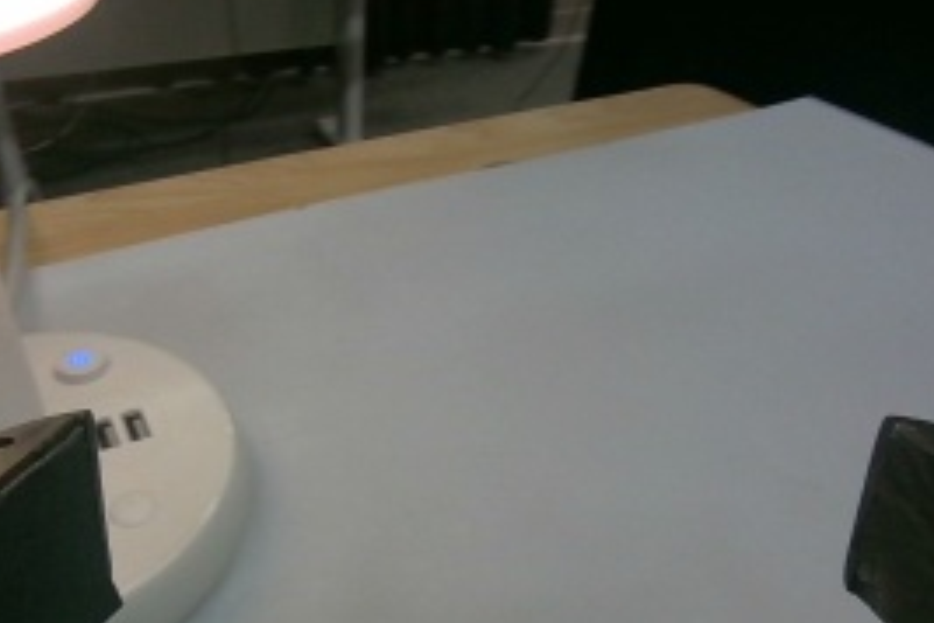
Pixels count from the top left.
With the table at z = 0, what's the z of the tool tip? 104 mm
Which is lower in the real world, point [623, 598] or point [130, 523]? point [623, 598]
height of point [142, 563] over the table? 29 mm
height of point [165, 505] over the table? 29 mm
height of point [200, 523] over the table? 28 mm
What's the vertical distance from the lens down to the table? 188 mm
